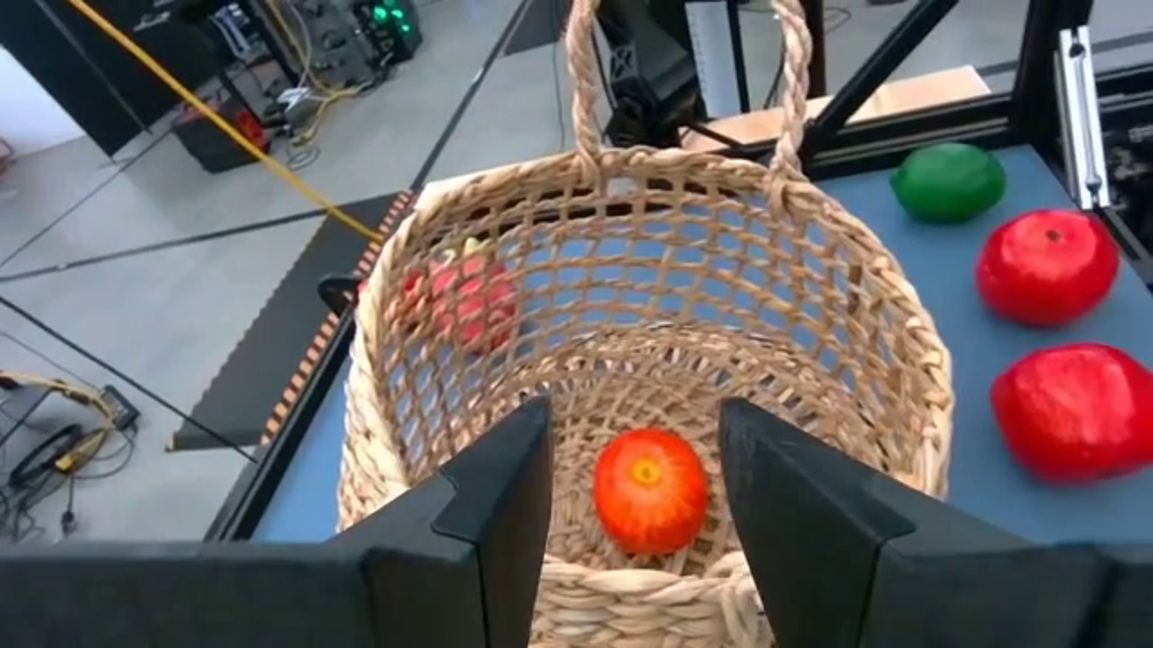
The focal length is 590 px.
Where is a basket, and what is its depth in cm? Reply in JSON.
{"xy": [710, 288], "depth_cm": 43.7}
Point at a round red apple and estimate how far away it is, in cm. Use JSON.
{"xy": [1047, 267], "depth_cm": 38.8}
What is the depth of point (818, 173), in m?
0.619
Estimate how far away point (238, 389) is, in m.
2.244
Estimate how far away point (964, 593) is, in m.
0.046
